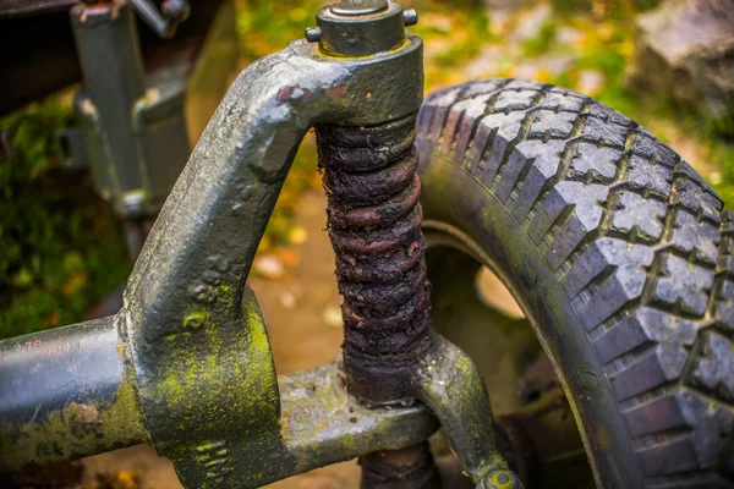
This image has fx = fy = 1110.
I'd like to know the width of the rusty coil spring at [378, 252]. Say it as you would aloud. three inches
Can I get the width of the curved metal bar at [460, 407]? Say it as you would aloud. two inches
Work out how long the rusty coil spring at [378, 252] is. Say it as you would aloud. nine inches
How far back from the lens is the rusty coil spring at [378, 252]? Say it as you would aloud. thirty-six inches
